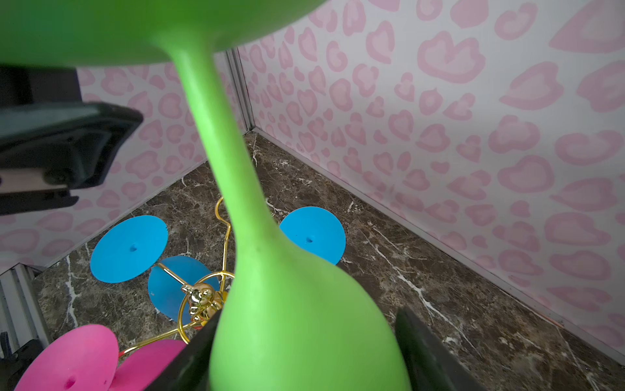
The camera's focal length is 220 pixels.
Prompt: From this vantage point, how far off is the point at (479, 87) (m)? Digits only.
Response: 0.352

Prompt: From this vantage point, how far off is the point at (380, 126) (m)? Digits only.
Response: 0.512

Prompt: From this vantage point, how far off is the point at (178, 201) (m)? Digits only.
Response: 0.653

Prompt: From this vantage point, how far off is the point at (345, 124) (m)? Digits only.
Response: 0.576

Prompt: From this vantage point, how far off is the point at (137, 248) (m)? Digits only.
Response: 0.241

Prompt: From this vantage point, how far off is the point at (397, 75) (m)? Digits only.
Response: 0.423

